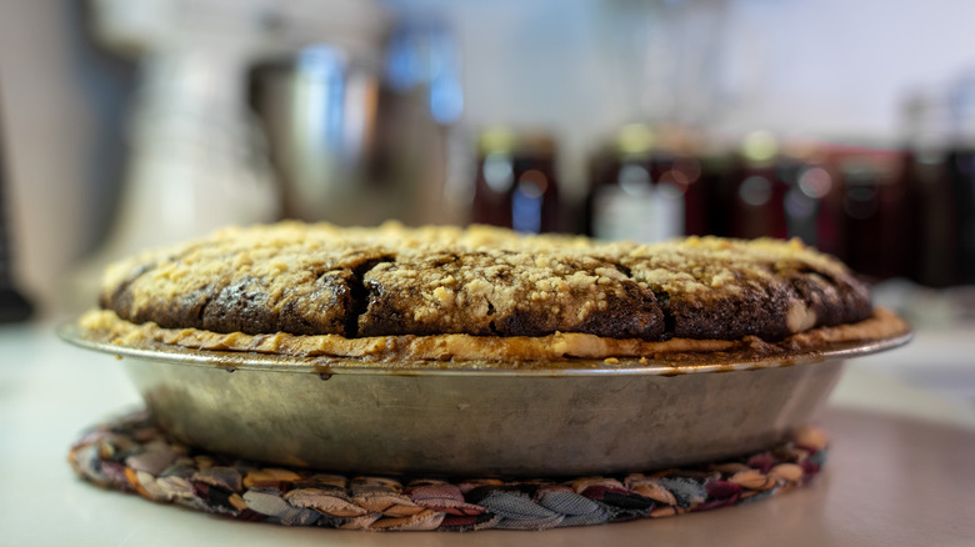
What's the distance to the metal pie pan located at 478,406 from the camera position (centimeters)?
Its depth is about 32.0cm.
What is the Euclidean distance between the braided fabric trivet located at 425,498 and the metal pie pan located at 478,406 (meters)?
Looks like 0.030m.
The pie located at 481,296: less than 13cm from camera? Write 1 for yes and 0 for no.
0
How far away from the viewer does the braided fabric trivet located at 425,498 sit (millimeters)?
Depth: 322mm.
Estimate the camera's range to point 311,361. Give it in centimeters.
Around 31.1cm.
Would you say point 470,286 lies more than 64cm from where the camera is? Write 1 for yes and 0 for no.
0
